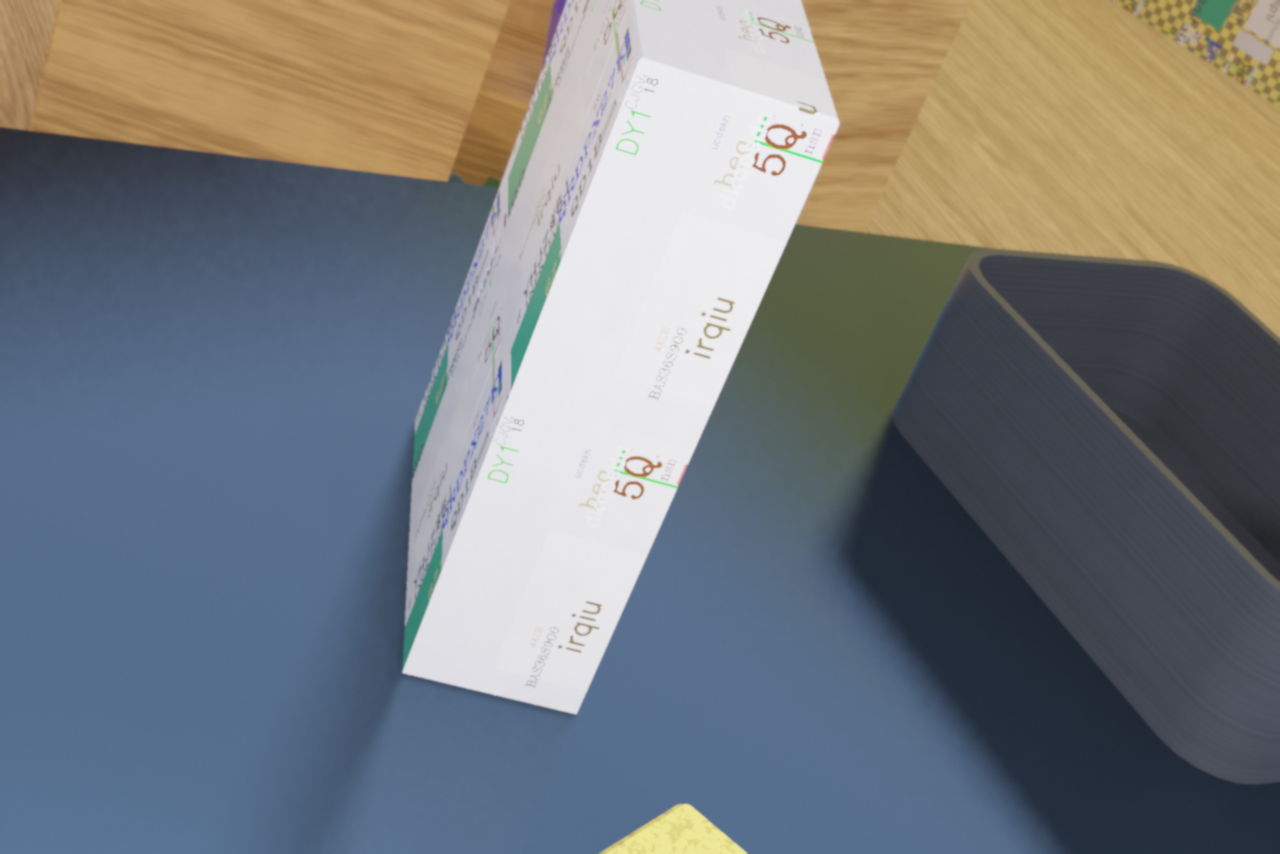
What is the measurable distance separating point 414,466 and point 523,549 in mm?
127

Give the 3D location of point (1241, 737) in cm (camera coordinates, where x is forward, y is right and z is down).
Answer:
(79.5, 21.8, 11.3)

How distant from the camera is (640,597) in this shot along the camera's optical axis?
2.527 feet

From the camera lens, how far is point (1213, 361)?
98.9 cm

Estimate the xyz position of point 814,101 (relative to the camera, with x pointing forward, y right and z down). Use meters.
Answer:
(0.599, 0.048, -0.089)

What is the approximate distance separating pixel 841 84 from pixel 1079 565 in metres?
1.212

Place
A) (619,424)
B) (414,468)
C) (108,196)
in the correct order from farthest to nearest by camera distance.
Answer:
(108,196) > (414,468) > (619,424)

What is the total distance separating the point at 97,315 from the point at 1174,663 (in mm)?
415

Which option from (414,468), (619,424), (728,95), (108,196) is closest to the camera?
(728,95)

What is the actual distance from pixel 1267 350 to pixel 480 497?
1.479ft

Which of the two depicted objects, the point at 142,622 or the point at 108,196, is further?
the point at 108,196

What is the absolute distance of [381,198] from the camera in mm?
949

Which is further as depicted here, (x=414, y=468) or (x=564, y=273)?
(x=414, y=468)

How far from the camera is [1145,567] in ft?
2.690

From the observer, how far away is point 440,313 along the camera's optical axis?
2.903 feet

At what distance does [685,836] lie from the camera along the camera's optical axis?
0.613 m

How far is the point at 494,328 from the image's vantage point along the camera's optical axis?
2.273ft

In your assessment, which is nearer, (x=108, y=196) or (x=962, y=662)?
(x=962, y=662)

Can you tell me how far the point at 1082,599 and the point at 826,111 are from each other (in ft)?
1.042

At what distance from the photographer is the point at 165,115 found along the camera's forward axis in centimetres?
210.3

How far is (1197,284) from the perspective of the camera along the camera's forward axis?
38.95 inches

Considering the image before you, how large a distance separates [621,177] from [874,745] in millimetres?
246

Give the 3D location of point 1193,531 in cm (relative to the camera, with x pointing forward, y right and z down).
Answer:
(80.0, 20.2, 3.8)
